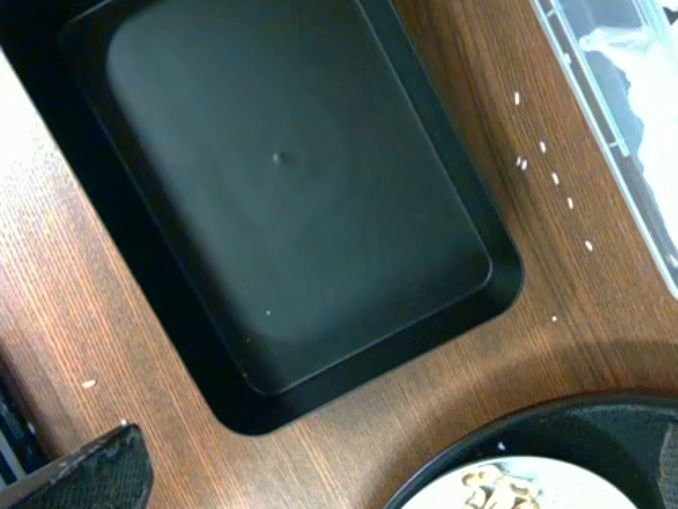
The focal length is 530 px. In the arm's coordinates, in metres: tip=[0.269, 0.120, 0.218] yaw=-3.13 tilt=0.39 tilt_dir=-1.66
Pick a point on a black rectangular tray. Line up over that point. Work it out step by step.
Black rectangular tray: pixel (230, 87)
Spot straight below the gripper: (393, 295)
Gap right in the picture ≈ -0.096 m
Gap up in the picture ≈ 0.123 m
Picture right, in the arm's axes = (cos(yaw), sin(yaw)) = (cos(-3.13), sin(-3.13)) = (-1.000, -0.012)
Picture up, in the arm's axes = (-sin(yaw), cos(yaw)) = (0.012, -1.000)
Move = gap right * picture right + gap up * picture up = -0.096 * (-1.000, -0.012) + 0.123 * (0.012, -1.000) = (0.097, -0.122) m
New position = tip + move = (0.269, 0.120) + (0.097, -0.122) = (0.366, -0.002) m
Length of the move = sqrt(0.097^2 + (-0.122)^2) = 0.156 m
Lined up before moving (within 0.02 m)? 0.156 >= 0.02, so no
